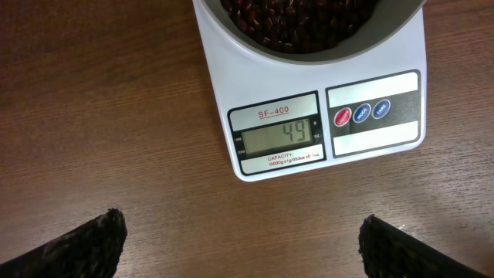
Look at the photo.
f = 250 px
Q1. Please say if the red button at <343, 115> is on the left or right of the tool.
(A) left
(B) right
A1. (B) right

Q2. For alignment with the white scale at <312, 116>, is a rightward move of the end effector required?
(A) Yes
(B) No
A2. (A) Yes

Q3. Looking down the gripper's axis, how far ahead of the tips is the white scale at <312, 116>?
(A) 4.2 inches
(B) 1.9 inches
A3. (A) 4.2 inches

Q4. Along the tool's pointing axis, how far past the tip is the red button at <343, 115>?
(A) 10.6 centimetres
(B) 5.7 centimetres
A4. (A) 10.6 centimetres

